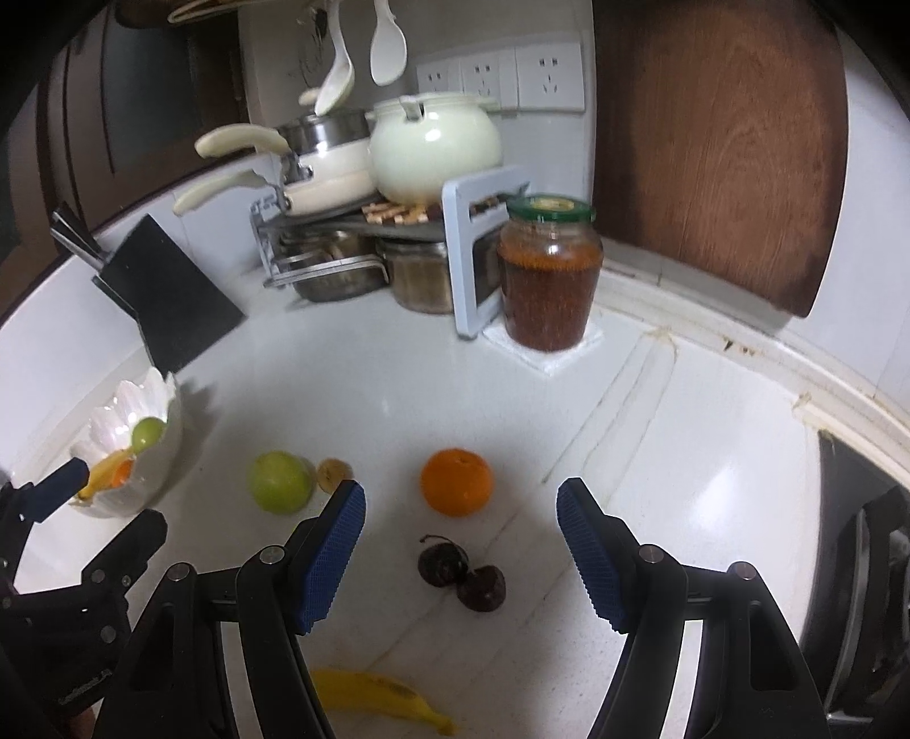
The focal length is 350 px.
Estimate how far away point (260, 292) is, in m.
0.546
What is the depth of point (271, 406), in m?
0.325
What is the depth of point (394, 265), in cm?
38.8
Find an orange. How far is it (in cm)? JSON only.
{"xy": [456, 478], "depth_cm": 21.2}
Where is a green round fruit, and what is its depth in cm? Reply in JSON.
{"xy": [279, 481], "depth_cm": 21.6}
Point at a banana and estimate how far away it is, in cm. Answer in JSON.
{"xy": [374, 686], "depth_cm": 12.7}
